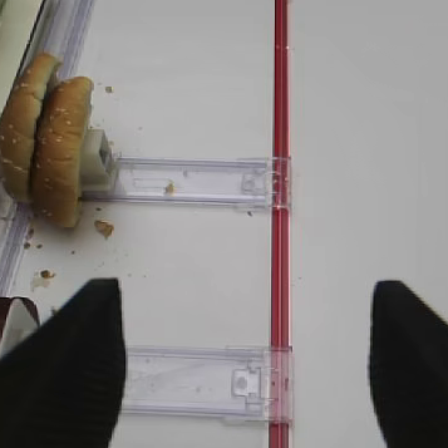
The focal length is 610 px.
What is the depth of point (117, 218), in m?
0.389
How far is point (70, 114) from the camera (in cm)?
33.9
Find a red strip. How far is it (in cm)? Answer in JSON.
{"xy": [279, 330], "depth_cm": 34.6}
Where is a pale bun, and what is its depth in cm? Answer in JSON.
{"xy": [57, 192], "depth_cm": 33.9}
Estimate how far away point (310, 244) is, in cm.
38.0
